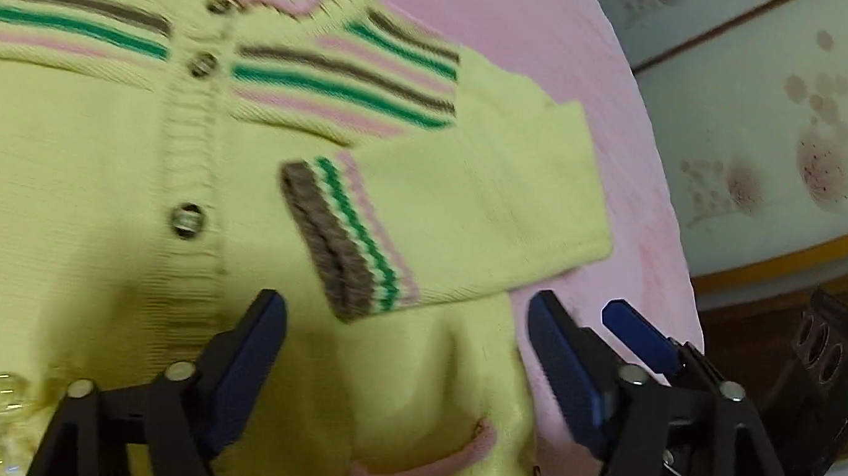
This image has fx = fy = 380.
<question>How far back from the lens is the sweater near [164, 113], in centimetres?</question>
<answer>About 12.1 centimetres</answer>
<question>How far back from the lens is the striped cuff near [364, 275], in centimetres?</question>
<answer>About 14.5 centimetres</answer>
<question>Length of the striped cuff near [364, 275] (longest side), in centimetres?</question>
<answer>About 6.6 centimetres</answer>
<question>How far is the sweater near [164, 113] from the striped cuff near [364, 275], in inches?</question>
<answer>About 4.0 inches</answer>
